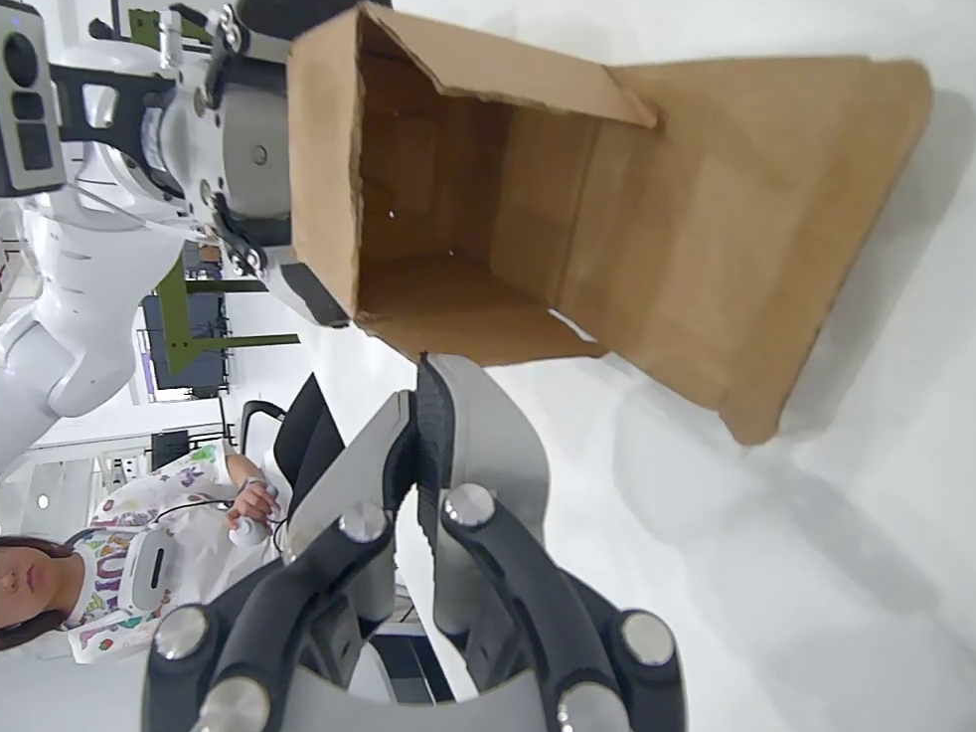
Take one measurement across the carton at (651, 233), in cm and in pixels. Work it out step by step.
True size ~ 16.6 cm
Opposite edges: (291, 196), (859, 255)
Apparent size = sqrt((859 - 291)**2 + (255 - 196)**2) = 571 px
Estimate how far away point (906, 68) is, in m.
0.079
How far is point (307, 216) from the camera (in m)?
0.168
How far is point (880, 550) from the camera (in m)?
0.096
